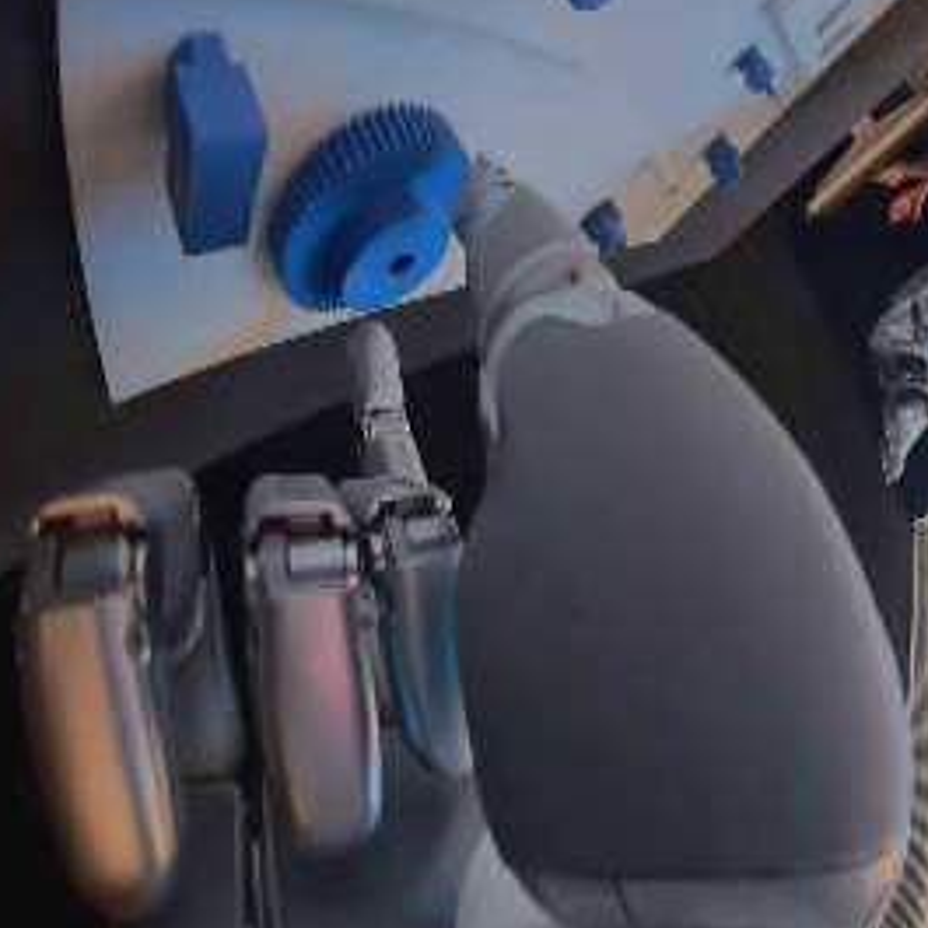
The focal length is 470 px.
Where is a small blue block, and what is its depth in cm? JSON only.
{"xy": [215, 117], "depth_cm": 5.8}
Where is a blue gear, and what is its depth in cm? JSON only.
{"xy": [358, 222], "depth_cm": 11.0}
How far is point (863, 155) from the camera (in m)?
1.129
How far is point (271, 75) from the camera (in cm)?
7.5
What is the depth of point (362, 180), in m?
0.104
